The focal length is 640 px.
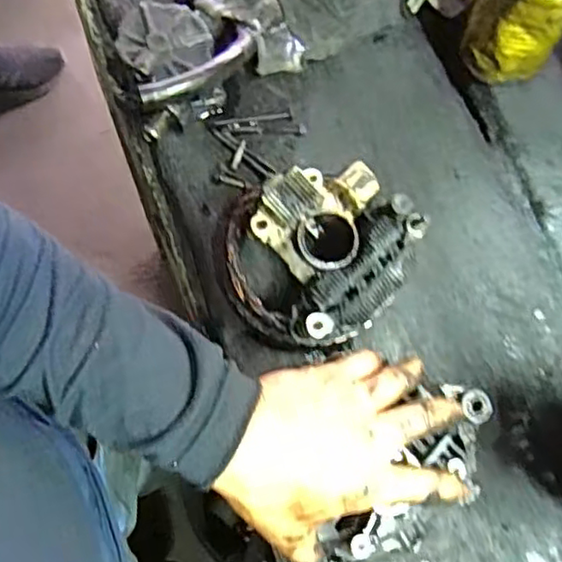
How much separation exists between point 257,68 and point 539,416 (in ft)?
1.231

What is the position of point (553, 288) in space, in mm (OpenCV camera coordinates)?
(224, 8, 534)

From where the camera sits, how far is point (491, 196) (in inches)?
21.84

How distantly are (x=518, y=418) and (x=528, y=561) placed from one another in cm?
10.8

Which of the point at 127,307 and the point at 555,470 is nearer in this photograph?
the point at 127,307

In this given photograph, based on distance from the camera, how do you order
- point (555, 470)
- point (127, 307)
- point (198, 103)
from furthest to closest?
point (198, 103)
point (555, 470)
point (127, 307)

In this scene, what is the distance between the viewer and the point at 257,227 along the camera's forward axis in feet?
1.440

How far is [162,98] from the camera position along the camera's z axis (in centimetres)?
48.7

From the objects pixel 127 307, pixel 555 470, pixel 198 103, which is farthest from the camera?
pixel 198 103

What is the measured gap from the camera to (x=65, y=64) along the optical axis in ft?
4.909

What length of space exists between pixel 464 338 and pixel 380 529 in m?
0.178

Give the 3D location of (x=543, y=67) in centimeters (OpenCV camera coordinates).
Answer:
(22.9, -18.5, 58.1)

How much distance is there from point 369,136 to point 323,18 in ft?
0.385

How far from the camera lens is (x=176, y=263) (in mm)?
574

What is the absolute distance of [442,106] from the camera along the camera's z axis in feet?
1.866

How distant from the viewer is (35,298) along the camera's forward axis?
318 millimetres

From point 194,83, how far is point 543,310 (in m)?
0.330

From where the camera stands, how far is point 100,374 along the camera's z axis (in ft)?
1.059

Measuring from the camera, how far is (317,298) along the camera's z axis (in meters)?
0.420

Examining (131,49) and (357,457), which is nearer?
(357,457)

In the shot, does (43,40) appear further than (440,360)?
Yes

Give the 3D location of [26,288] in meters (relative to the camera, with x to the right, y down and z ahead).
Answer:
(-0.126, 0.004, 0.316)

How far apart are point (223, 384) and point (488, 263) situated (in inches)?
11.35
